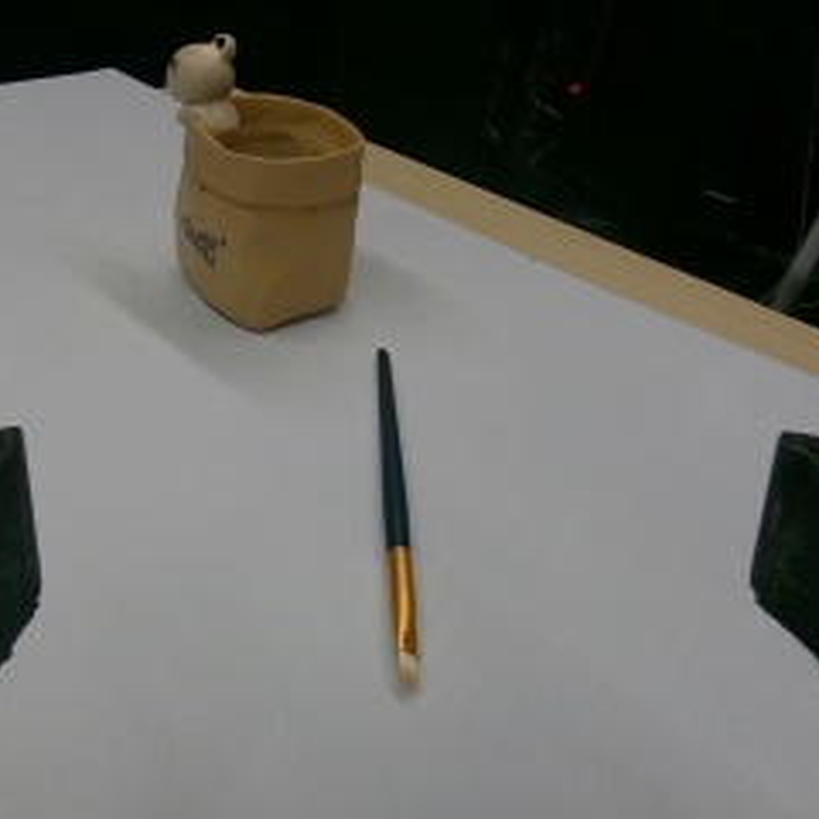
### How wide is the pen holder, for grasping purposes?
72 millimetres

